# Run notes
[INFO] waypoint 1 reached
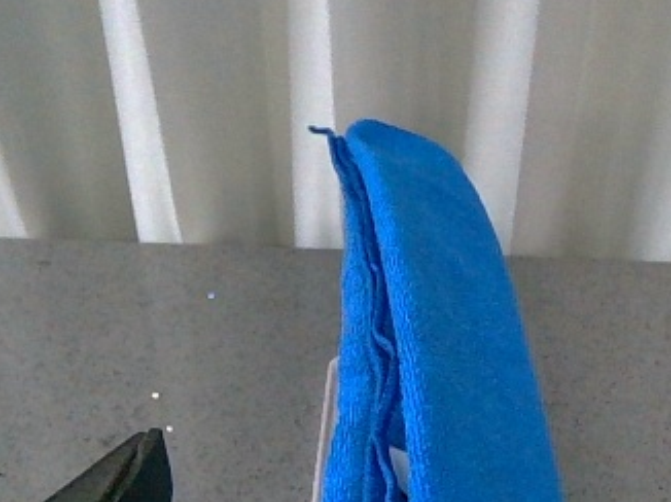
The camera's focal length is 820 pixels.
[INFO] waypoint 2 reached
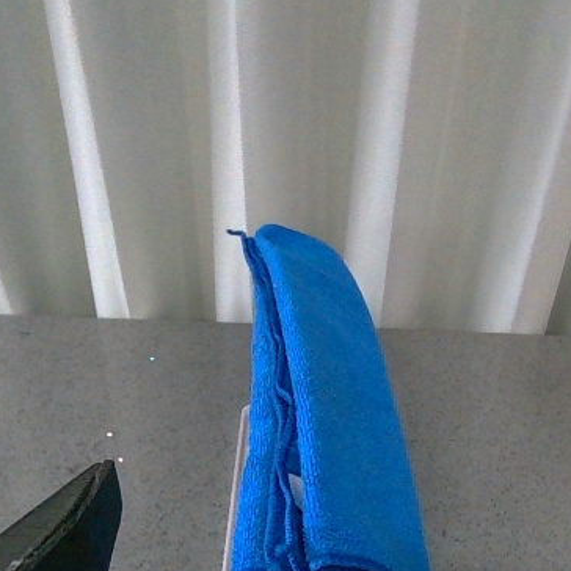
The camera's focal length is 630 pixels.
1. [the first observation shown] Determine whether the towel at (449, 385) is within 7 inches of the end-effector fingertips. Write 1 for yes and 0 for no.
0
